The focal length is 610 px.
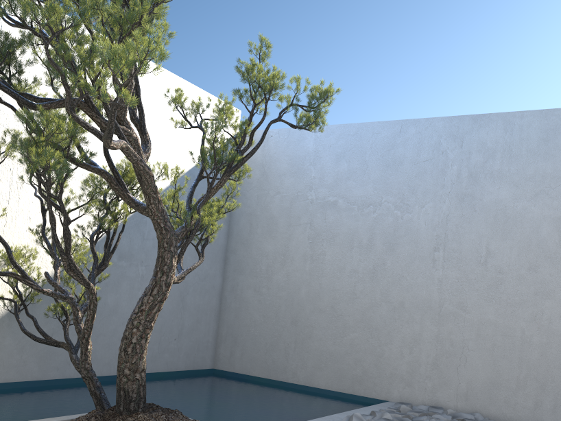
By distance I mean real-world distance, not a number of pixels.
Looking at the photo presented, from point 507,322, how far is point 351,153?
2.29m

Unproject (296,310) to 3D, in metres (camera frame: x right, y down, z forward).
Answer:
(0.17, 1.06, 6.35)

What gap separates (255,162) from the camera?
699 cm

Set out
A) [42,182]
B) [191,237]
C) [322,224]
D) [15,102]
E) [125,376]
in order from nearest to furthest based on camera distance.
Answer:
[42,182]
[125,376]
[191,237]
[15,102]
[322,224]

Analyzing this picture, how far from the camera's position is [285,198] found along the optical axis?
668cm

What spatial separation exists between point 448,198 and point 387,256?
2.61 ft

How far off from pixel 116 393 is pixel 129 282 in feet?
7.66

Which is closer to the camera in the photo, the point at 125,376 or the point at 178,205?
the point at 125,376

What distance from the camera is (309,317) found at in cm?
626

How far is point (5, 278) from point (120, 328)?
129 centimetres

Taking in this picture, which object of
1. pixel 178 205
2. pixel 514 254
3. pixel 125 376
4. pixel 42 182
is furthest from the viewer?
pixel 514 254

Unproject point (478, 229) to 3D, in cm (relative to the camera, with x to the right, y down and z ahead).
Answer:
(180, 17, 552)

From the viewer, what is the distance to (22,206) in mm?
4782

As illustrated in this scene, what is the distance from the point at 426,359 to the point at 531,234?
57.3 inches

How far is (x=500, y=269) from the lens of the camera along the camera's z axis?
5.35 m

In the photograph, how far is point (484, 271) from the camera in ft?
17.8

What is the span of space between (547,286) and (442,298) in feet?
3.00

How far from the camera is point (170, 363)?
20.3 ft

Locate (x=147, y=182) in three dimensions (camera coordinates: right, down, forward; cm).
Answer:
(-76, -16, 352)

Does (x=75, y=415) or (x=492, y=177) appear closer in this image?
(x=75, y=415)

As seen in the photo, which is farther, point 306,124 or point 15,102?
point 15,102

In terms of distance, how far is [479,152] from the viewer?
5650mm

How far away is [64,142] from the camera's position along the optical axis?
302cm
